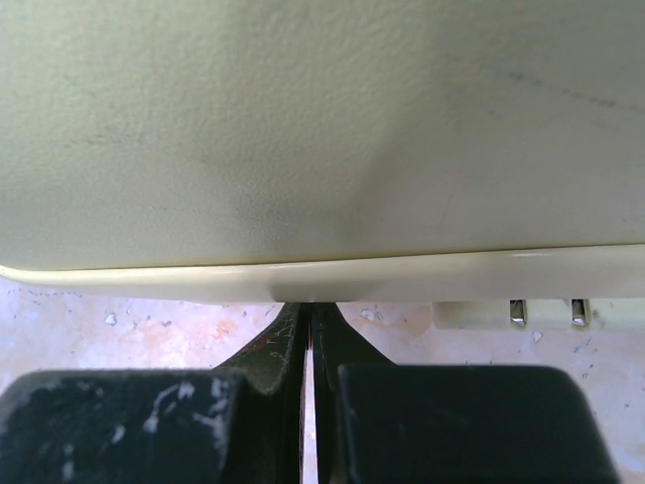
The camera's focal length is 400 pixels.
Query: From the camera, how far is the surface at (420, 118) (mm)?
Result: 62 mm
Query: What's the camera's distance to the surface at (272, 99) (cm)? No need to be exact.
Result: 6 cm
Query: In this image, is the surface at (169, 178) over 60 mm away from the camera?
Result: yes
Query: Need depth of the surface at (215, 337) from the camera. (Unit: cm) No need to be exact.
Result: 24 cm
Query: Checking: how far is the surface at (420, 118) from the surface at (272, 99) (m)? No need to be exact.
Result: 0.02 m
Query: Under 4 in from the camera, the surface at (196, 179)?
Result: yes
